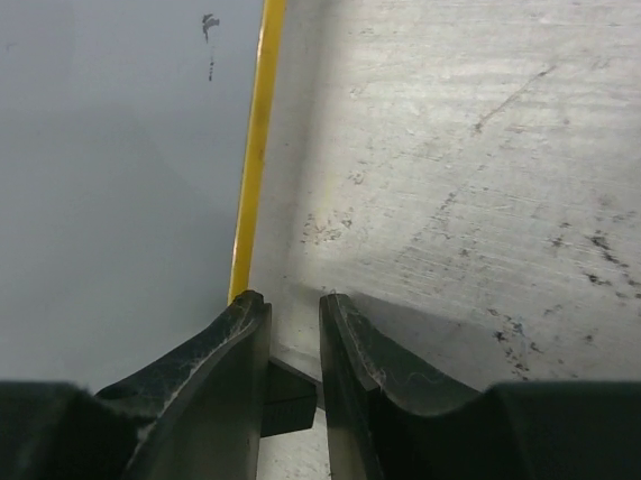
**Question:** Find out if the spot at pixel [73, 416] is farther than 4.4 centimeters from the camera
A. Yes
B. No
**Answer:** B

**Question:** Using depth, how far is the spot at pixel [548, 325] from the spot at pixel [445, 341]?
A. 2.7 centimeters
B. 26.8 centimeters
C. 5.8 centimeters
D. 12.4 centimeters
**Answer:** A

**Question:** Q: distance between the spot at pixel [73, 416] and the spot at pixel [371, 40]?
A. 43.7 centimeters
B. 23.3 centimeters
C. 12.4 centimeters
**Answer:** C

**Question:** From the camera's point of view, is the spot at pixel [393, 246] or the spot at pixel [540, 430] farther away?
A. the spot at pixel [393, 246]
B. the spot at pixel [540, 430]
**Answer:** A

**Question:** What is the depth value of the spot at pixel [371, 40]?
A. 6.1 centimeters
B. 63.0 centimeters
C. 29.0 centimeters
D. 13.3 centimeters
**Answer:** D

**Question:** In the actual world, the spot at pixel [393, 246] is how far from the spot at pixel [540, 430]?
A. 7.6 centimeters
B. 5.3 centimeters
C. 3.7 centimeters
D. 10.8 centimeters
**Answer:** D

